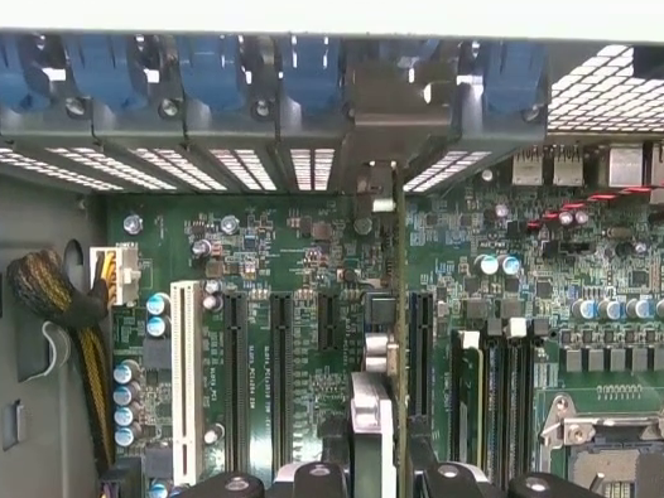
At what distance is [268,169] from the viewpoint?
0.16 metres

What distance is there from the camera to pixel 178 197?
22.0 cm

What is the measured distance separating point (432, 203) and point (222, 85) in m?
0.14

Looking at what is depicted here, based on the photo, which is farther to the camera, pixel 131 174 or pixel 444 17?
pixel 131 174

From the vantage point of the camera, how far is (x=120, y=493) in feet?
0.65

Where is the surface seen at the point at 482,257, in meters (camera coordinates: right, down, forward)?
(0.067, 0.004, 0.220)

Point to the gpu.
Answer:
(374, 424)

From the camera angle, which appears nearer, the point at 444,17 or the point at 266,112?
the point at 444,17

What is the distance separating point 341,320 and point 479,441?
0.250 ft

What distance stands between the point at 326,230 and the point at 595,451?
0.531 feet

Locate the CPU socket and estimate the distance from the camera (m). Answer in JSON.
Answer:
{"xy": [617, 448], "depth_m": 0.223}

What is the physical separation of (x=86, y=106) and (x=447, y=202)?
15.6cm

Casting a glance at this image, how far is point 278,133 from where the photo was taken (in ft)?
0.38

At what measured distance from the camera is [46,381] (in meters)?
0.18

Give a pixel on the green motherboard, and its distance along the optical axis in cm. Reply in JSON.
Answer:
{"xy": [309, 267], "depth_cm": 22.2}

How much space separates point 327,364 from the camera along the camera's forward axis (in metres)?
0.22

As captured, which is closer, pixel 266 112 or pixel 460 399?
pixel 266 112

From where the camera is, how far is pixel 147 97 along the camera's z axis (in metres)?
0.11

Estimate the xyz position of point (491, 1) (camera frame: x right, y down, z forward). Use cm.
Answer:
(2.3, -3.6, 7.2)

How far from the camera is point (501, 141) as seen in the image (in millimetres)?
119
